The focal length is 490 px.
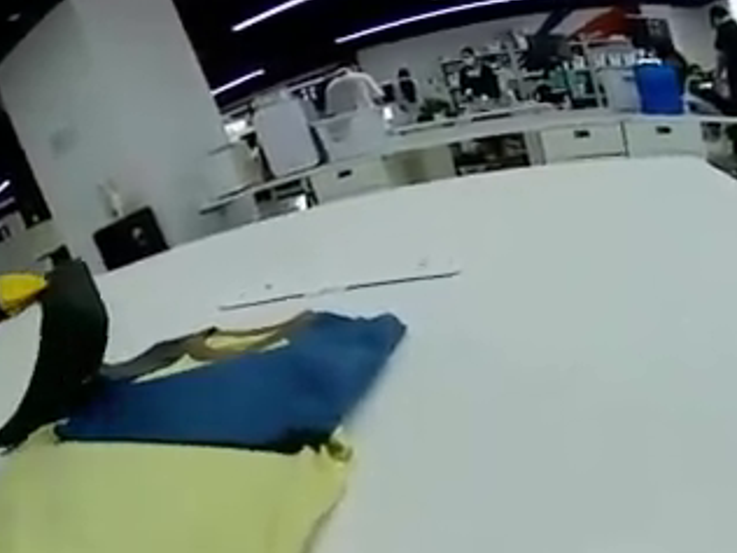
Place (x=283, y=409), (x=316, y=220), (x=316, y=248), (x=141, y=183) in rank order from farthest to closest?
(x=141, y=183) → (x=316, y=220) → (x=316, y=248) → (x=283, y=409)

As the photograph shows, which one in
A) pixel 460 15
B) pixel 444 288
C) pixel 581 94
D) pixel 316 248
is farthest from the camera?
pixel 460 15

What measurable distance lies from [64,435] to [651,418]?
443 millimetres

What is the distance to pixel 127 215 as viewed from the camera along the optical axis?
2650 millimetres

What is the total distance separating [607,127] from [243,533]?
2.29 m

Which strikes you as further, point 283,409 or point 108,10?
point 108,10

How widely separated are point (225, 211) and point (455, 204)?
2.48 m

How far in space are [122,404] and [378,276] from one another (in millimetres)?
285

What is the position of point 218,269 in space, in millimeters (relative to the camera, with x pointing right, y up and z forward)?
(-249, 17, 802)

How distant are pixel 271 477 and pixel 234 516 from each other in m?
0.03

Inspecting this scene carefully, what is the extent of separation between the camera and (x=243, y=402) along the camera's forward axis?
0.33 meters

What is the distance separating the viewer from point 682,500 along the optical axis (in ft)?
0.53

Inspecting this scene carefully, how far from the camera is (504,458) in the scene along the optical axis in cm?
21.8

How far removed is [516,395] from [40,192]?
3674 millimetres

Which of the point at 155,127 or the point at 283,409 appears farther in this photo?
the point at 155,127

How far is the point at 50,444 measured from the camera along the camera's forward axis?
0.35 metres

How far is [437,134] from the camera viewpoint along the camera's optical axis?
245.4 centimetres

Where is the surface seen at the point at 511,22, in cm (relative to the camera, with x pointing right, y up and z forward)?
(184.3, 321.7, 534.1)

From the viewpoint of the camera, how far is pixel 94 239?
2759mm

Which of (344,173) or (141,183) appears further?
(141,183)

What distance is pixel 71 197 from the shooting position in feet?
9.45

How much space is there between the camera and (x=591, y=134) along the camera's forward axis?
2029mm

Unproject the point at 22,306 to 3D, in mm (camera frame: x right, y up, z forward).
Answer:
(-284, -9, 337)
